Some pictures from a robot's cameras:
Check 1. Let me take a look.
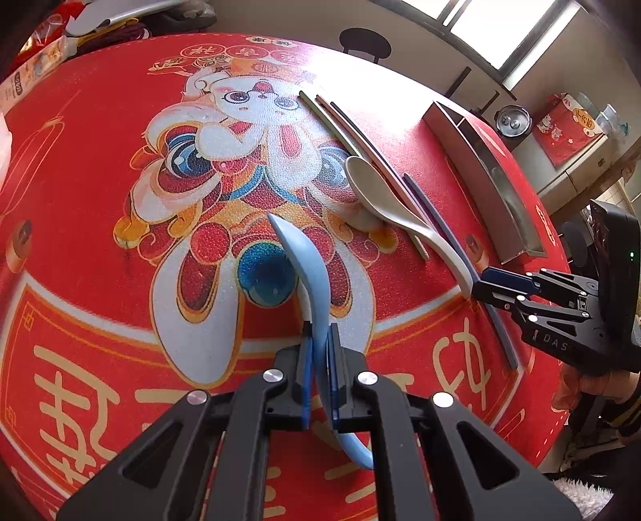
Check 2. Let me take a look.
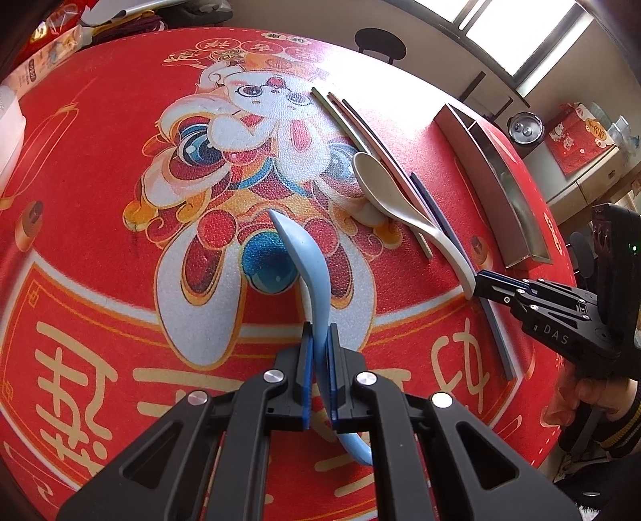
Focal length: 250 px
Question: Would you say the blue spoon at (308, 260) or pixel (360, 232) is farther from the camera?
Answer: pixel (360, 232)

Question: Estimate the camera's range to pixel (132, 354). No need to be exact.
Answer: 9 centimeters

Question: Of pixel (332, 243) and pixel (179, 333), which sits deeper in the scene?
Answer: pixel (332, 243)

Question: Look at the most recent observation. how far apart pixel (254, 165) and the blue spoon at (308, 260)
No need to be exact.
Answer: 10 centimeters

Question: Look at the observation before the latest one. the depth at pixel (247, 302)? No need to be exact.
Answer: 13 centimeters

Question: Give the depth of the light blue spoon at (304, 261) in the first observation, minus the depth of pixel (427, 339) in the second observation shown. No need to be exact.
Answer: -4 centimeters

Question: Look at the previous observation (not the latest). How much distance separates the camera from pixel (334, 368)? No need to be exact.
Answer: 9 centimeters

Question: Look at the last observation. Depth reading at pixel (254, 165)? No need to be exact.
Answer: 16 centimeters

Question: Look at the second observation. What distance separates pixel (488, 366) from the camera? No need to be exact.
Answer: 16 centimeters

